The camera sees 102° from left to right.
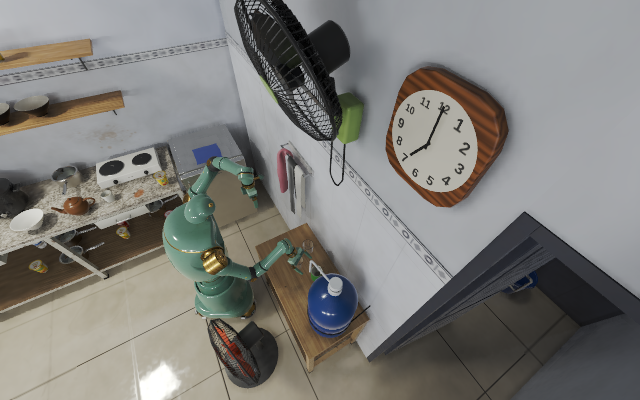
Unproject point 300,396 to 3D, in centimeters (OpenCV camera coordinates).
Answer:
(-14.6, 146.9, 194.7)

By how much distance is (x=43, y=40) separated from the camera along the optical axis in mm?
1645

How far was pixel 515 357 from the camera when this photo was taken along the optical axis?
2154 millimetres

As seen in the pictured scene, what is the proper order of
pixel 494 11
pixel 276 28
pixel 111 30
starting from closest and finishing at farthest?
1. pixel 494 11
2. pixel 276 28
3. pixel 111 30

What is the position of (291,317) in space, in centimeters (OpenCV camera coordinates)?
(-17.9, 73.8, 163.6)

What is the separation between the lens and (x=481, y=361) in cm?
212.8

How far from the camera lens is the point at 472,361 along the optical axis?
212.6cm

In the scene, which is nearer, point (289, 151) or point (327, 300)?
point (327, 300)

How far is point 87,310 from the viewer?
227.7 centimetres

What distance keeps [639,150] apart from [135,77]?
265.1cm

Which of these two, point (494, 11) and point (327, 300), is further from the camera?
point (327, 300)

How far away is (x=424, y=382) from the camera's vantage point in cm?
202.6

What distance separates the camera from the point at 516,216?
58.7 cm

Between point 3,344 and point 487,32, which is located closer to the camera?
point 487,32

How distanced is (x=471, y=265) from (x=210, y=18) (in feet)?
7.847

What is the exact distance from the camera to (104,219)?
2.019 m

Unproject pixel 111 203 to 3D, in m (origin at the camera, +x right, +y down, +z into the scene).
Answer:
(-1.640, 0.028, 2.049)

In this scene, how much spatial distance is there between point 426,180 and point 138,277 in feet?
9.135

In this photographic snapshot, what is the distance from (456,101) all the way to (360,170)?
0.553 metres

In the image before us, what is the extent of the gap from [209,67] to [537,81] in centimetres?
240.0

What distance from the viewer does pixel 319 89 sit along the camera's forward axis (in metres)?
0.564

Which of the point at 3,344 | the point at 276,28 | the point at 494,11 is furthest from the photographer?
the point at 3,344

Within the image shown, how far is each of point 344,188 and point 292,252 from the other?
1.909 feet
